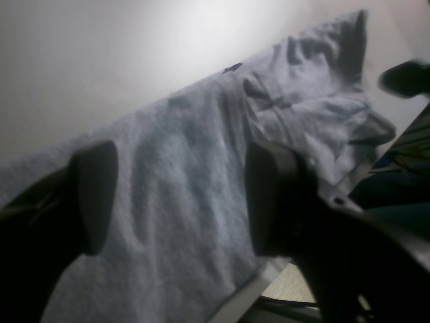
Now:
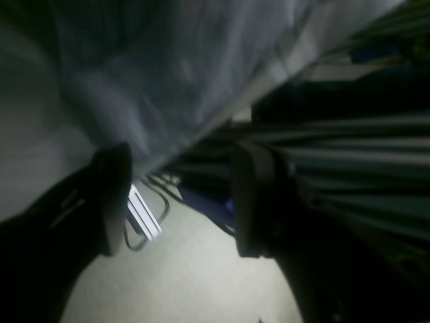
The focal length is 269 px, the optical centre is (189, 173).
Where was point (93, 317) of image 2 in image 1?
out of view
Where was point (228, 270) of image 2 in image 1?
out of view
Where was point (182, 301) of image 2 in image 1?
out of view
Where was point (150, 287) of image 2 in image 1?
out of view
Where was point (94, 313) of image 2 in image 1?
out of view
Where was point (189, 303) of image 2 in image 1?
out of view
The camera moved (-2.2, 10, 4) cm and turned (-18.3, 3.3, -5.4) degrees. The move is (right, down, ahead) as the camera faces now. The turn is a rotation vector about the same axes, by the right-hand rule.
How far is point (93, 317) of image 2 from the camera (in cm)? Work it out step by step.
Match in image 1: out of view, so can't triangulate
Depth ≈ 90.5 cm
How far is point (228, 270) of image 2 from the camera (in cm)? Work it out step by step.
Match in image 1: out of view, so can't triangulate
Depth ≈ 120.8 cm
